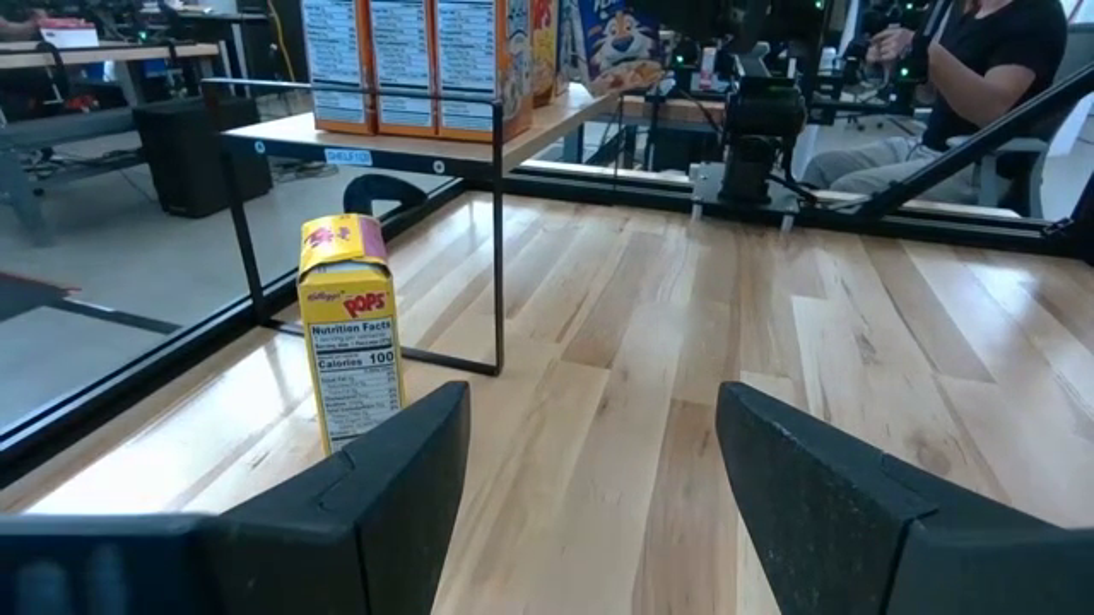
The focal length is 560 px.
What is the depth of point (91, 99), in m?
3.012
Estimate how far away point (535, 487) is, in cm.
29.6
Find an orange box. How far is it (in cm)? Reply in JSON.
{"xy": [484, 26], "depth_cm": 31.9}
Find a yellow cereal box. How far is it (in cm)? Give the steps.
Position in the image: (344, 287)
Edges: (307, 338), (396, 323)
Size in pixels = √((396 - 307)² + (338 - 323)²) = 90 px
Physical size ≈ 3.9 cm
Distance from the camera = focal length · physical size / size in pixels = 560 · 3.9 / 90 = 24.3 cm
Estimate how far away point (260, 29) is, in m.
3.568
